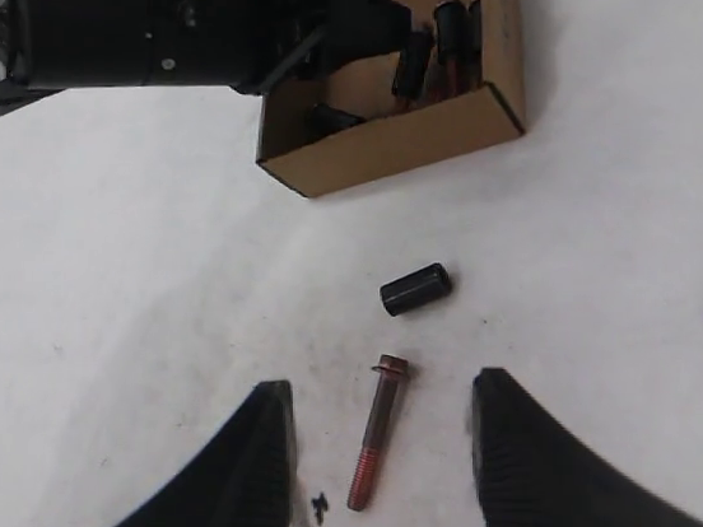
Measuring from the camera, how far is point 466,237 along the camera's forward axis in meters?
0.33

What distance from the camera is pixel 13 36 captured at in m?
0.23

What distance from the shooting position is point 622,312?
0.881 feet

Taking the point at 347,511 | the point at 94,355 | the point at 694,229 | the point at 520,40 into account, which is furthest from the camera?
the point at 94,355

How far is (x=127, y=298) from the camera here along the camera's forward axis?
48.3 centimetres

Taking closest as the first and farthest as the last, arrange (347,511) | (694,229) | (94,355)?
1. (694,229)
2. (347,511)
3. (94,355)

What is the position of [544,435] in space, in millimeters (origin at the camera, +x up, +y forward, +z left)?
(-24, 89, -27)

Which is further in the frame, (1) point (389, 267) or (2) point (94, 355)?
(2) point (94, 355)

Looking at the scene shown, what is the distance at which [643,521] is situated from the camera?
0.07m

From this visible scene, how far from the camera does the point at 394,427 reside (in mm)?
312

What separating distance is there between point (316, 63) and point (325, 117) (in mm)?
105

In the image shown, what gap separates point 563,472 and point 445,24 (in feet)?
1.07

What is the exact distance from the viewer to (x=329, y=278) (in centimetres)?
37.5

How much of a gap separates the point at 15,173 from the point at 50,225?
5.25 inches

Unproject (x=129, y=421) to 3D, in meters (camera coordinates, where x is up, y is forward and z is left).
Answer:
(-0.105, 0.427, 0.147)

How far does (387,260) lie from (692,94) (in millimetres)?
171

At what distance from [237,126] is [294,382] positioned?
0.735 ft

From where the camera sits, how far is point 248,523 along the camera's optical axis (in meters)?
0.08

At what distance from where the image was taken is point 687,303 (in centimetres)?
25.5

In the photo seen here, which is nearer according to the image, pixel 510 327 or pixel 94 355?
pixel 510 327

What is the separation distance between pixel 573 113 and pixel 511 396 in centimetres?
25.6

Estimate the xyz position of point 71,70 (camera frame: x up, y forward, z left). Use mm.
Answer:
(74, 244, 107)
